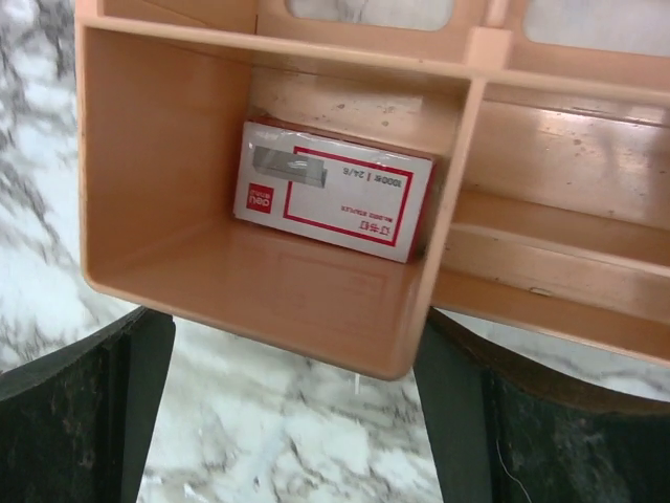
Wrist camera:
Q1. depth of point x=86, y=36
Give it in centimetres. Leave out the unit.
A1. 9.5

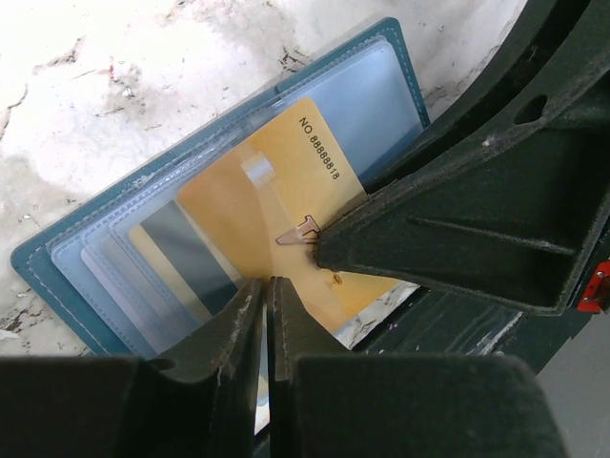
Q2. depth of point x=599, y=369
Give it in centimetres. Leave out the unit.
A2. 33.0

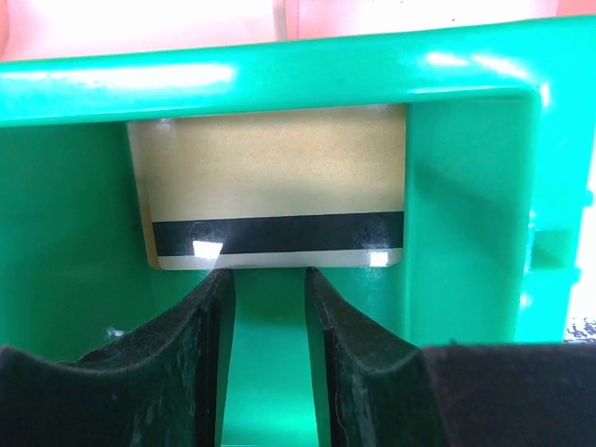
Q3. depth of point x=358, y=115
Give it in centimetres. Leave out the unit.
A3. 12.7

